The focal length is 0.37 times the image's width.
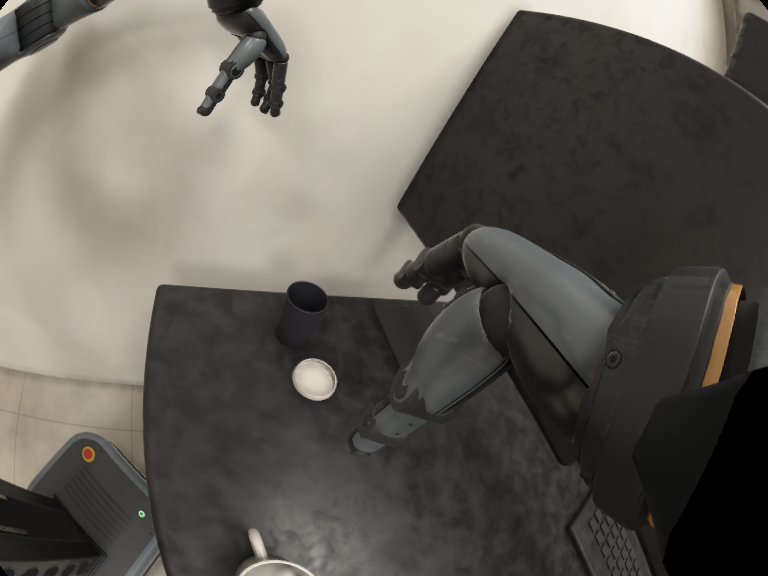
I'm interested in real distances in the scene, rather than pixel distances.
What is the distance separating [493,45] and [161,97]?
670 millimetres

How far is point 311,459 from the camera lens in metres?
0.349

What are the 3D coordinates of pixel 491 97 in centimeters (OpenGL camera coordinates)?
(21.7, 38.4, -45.9)

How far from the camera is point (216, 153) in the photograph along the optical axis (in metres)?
0.436

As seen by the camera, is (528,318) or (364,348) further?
(364,348)

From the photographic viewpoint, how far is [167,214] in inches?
18.57

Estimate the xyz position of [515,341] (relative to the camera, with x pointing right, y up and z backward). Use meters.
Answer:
(0.035, -0.014, -0.070)

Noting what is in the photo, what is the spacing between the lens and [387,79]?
0.452 meters

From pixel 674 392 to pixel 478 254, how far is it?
0.086 meters

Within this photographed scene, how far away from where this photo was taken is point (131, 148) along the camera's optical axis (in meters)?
0.339

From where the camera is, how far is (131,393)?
2.541 feet

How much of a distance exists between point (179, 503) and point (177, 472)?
0.138 ft

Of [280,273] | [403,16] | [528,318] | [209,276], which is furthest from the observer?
[280,273]

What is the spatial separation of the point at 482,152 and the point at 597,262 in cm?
30.1

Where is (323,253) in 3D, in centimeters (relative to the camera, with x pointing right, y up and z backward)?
(-15.8, 9.0, -73.2)

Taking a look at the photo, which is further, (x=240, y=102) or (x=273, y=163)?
(x=273, y=163)

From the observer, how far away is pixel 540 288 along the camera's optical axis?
0.226 feet

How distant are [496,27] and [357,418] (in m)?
0.830

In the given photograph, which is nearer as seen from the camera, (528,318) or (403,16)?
(528,318)

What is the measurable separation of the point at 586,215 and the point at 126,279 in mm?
964

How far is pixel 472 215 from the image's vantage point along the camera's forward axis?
0.504m

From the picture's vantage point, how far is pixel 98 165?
0.317m

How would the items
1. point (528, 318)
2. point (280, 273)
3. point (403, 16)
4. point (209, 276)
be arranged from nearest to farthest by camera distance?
point (528, 318)
point (403, 16)
point (209, 276)
point (280, 273)
